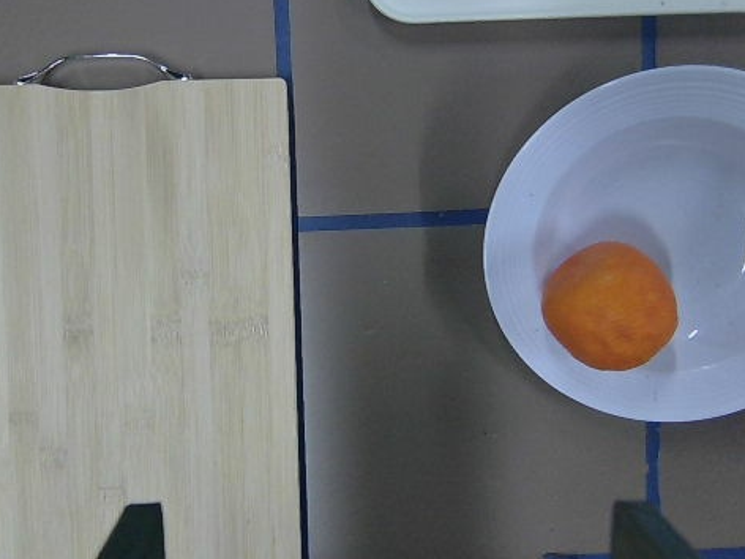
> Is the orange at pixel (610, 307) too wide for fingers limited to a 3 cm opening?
yes
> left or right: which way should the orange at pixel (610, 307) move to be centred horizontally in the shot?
left
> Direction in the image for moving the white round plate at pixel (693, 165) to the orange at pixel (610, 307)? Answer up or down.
down
